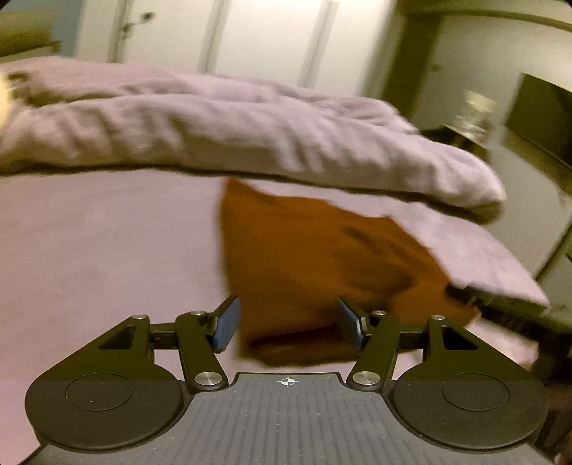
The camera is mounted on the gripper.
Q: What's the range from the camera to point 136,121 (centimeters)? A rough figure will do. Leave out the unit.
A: 40
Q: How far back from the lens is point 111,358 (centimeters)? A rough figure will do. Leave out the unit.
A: 6
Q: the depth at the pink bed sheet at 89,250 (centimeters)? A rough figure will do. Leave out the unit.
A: 26
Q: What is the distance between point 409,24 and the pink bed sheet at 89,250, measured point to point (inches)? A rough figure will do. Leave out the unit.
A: 173
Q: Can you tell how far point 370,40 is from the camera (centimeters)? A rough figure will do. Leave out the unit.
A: 167
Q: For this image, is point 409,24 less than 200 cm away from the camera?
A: No.
